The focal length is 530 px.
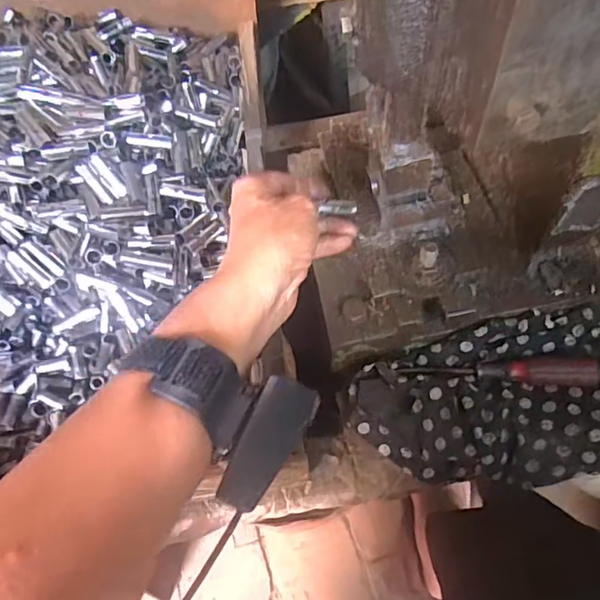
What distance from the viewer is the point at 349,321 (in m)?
0.41

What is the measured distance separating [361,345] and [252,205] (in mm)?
148

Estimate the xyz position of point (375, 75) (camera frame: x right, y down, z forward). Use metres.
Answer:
(0.043, -0.129, 0.306)

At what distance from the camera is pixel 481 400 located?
15.48 inches

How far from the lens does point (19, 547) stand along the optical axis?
0.647ft

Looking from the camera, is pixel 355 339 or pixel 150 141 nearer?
pixel 355 339

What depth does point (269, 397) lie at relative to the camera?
11.03 inches

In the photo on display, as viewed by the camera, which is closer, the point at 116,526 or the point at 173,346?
the point at 116,526

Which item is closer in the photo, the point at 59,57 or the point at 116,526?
the point at 116,526

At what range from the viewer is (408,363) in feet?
1.42

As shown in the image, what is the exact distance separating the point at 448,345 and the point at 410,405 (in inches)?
2.34

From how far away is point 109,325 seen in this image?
427 mm

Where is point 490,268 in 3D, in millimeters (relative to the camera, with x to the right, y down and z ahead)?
(149, -24, 418)

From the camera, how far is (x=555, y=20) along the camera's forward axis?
206mm

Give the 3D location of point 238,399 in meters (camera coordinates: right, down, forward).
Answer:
(-0.032, 0.052, 0.279)

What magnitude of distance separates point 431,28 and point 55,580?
29.5 centimetres

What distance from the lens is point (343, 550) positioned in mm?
705

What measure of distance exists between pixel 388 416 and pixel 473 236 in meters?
0.16

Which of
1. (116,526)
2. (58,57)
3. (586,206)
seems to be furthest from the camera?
(58,57)

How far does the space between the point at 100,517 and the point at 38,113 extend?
0.36 meters

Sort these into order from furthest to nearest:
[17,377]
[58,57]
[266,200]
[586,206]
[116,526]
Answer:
[58,57], [17,377], [586,206], [266,200], [116,526]

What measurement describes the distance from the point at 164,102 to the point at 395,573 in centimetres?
61.5

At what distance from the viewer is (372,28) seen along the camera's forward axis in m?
0.29
